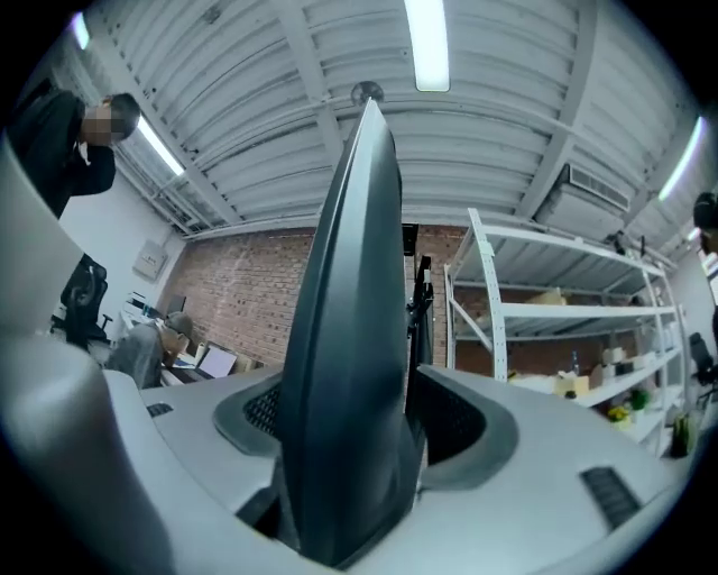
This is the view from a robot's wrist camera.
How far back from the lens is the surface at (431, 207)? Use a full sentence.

The estimated depth of the surface at (431, 207) from the camera is 57.1 in.

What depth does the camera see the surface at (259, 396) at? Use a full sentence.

The range from the camera to the surface at (259, 396) is 2.5 in.

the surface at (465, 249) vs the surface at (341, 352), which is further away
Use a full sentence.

For the surface at (465, 249) versus the surface at (341, 352), the deeper object is the surface at (465, 249).

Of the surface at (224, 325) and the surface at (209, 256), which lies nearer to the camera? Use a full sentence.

In this photo, of the surface at (224, 325) and the surface at (209, 256), the one closer to the camera is the surface at (224, 325).

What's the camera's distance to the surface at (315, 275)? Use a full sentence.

The distance from the camera to the surface at (315, 275) is 2.9 in.

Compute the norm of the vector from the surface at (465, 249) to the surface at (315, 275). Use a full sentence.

distance from the surface at (465, 249) to the surface at (315, 275) is roughly 42.9 in

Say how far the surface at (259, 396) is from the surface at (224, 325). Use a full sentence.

A straight line from the surface at (259, 396) to the surface at (224, 325) would be 79.4 in long.

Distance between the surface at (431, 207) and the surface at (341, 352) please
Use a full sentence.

The distance separating the surface at (431, 207) and the surface at (341, 352) is roughly 68.0 in.

